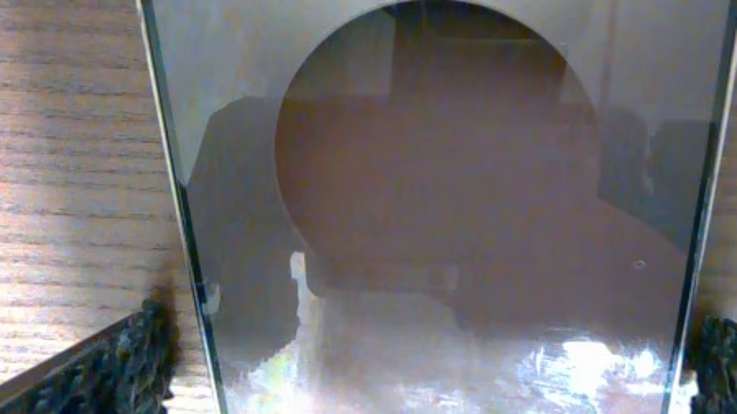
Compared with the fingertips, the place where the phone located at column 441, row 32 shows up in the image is higher.
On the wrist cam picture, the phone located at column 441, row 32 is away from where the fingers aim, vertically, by 0.056 m up.
